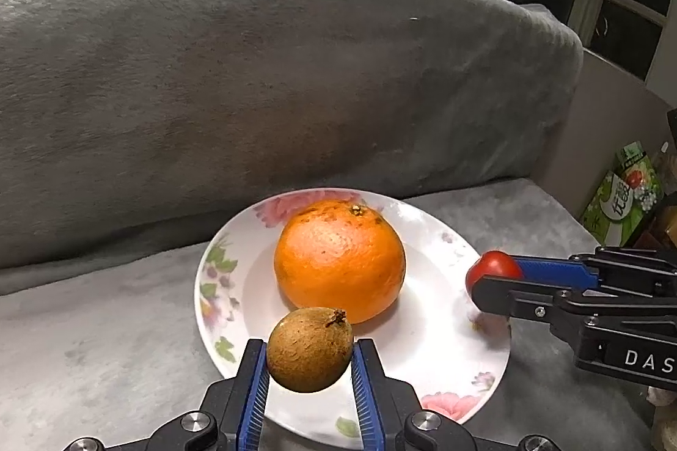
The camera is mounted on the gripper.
If the image were flipped vertically, which would be further left, the small brown fruit at column 309, row 348 or the red tomato at column 495, row 262?
the small brown fruit
Viewed from the camera, which direction does the small brown fruit at column 309, row 348 move if it trades places with the red tomato at column 495, row 262: right or left?
right
